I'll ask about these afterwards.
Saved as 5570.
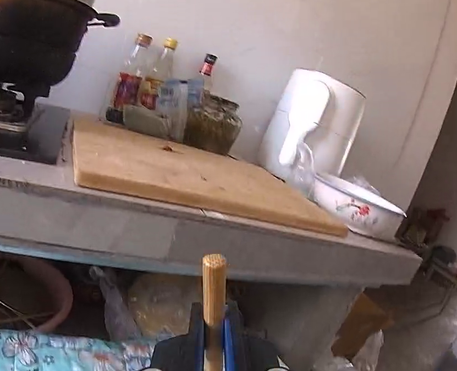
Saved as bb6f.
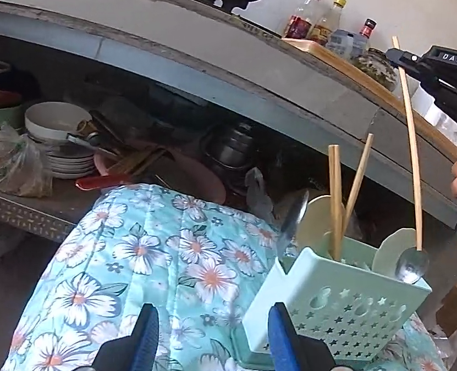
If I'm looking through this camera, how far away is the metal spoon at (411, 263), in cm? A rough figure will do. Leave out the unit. 35
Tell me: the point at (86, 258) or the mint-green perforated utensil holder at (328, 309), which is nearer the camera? mint-green perforated utensil holder at (328, 309)
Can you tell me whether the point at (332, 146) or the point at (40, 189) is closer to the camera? point at (332, 146)
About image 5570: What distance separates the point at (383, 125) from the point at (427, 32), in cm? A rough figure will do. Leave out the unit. 52
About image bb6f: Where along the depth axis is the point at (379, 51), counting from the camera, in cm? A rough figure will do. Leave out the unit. 75
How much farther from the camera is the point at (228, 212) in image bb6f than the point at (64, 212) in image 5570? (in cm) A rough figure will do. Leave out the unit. 20
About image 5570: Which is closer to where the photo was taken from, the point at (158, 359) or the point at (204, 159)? point at (158, 359)
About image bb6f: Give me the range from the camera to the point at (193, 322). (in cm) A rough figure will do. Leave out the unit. 31
